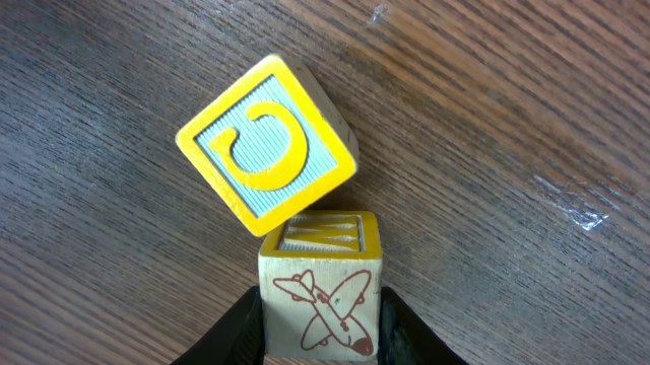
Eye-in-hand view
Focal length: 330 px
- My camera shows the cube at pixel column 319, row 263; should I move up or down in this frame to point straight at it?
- Up.
